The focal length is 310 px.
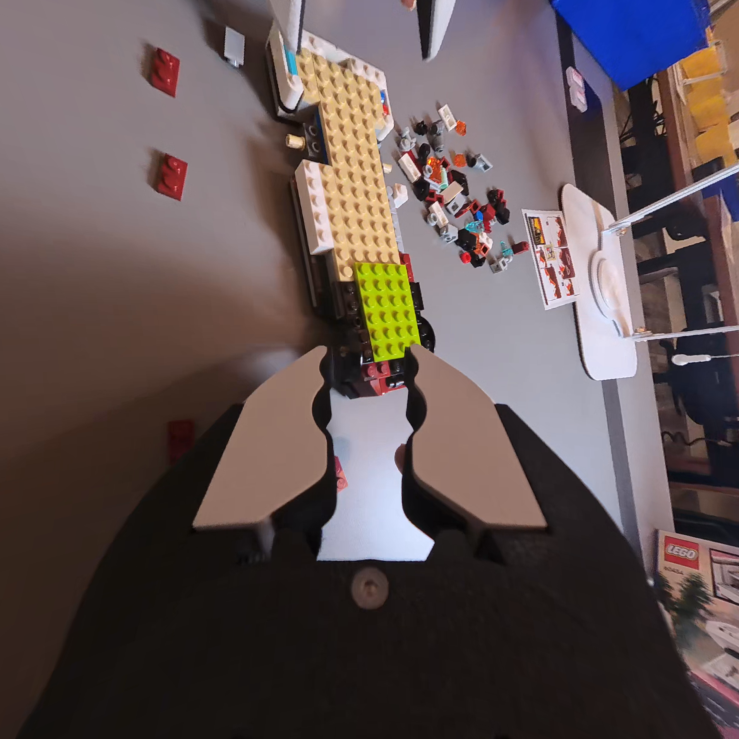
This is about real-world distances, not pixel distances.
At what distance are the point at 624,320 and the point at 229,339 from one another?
47.1 centimetres

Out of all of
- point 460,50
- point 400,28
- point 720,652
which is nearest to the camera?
point 400,28

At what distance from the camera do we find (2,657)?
0.292ft

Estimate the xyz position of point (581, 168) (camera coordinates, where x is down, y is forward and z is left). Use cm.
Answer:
(-25.6, 39.8, -27.1)

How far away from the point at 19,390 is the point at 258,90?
0.165m

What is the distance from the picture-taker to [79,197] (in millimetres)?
111

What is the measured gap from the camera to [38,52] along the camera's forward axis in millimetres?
109

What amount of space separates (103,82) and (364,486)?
0.662 feet

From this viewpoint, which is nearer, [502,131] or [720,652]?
[502,131]

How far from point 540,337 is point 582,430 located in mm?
111

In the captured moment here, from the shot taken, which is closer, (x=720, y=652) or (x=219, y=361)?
(x=219, y=361)

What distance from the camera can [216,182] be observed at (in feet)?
0.454

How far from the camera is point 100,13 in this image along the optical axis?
0.395ft

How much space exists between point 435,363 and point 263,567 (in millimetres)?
82

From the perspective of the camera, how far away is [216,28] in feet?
0.479

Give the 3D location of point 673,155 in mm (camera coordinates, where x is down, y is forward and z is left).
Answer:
(-846, 1232, -1203)

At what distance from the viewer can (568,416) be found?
30.2 centimetres

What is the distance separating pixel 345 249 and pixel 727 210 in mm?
1906

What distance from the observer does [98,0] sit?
0.120 m

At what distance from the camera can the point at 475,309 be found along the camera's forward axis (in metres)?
0.237

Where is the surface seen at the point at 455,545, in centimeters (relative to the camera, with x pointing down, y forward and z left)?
(3.3, 5.8, -1.6)

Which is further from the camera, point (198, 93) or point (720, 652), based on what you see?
point (720, 652)

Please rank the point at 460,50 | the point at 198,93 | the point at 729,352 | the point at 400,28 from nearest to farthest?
the point at 198,93
the point at 400,28
the point at 460,50
the point at 729,352
